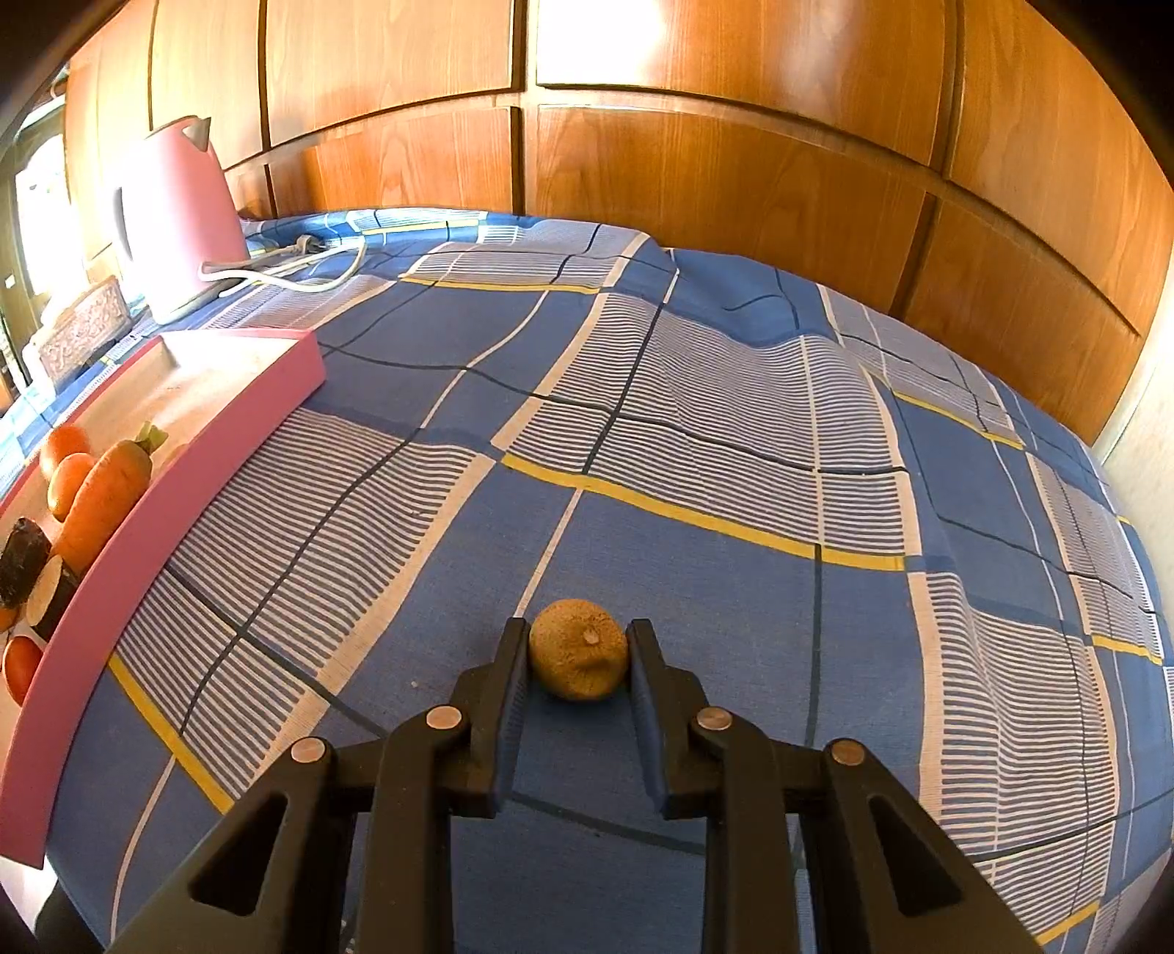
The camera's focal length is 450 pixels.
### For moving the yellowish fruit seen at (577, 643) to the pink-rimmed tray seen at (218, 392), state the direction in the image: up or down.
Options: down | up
up

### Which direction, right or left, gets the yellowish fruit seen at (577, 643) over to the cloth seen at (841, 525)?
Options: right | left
right

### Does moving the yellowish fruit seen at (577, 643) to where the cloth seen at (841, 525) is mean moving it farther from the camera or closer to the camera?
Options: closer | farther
farther

